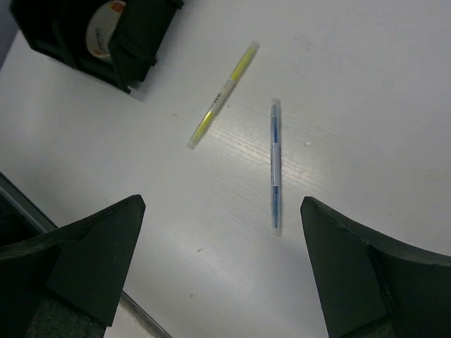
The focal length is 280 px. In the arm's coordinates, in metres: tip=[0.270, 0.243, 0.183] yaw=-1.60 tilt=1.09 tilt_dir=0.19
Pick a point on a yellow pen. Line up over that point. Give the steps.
Yellow pen: pixel (226, 89)
Spot straight below the gripper: (286, 209)
Error right in the picture: about -0.068 m
Error up in the picture: about 0.149 m
Picture right, in the arm's axes = (cos(yaw), sin(yaw)) = (cos(-1.60), sin(-1.60)) = (-0.029, -1.000)
Picture up, in the arm's axes = (-sin(yaw), cos(yaw)) = (1.000, -0.029)
Move = error right * picture right + error up * picture up = -0.068 * (-0.029, -1.000) + 0.149 * (1.000, -0.029) = (0.151, 0.064) m
Goal = tip + move = (0.270, 0.243) + (0.151, 0.064) = (0.421, 0.307) m
Distance to move = sqrt(0.151^2 + 0.064^2) = 0.164 m
Lined up before moving (within 0.02 m)? 0.164 >= 0.02, so no
